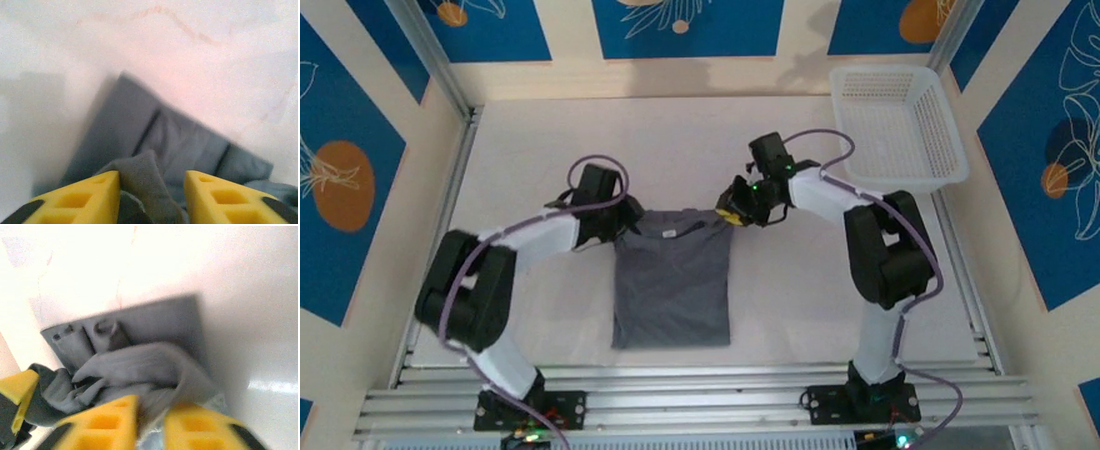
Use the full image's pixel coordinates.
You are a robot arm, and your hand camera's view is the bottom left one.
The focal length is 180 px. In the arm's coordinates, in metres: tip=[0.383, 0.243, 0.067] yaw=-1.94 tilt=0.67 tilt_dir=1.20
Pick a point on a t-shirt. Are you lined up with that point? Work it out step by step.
T-shirt: pixel (140, 361)
Spot straight below the gripper: (177, 377)
Offset right in the picture ≈ -0.028 m
Offset up in the picture ≈ 0.001 m
Picture right, in the arm's axes = (cos(yaw), sin(yaw)) = (cos(-1.94), sin(-1.94)) = (-0.361, -0.933)
Picture up, in the arm's axes = (-sin(yaw), cos(yaw)) = (0.933, -0.361)
Move = offset right × picture right + offset up × picture up = -0.028 × (-0.361, -0.933) + 0.001 × (0.933, -0.361) = (0.011, 0.026) m
Goal = tip + move = (0.383, 0.243) + (0.011, 0.026) = (0.394, 0.269) m
Length of the move = √(0.011² + 0.026²) = 0.028 m
Lined up (within 0.02 m)? 0.028 ≥ 0.02, so no
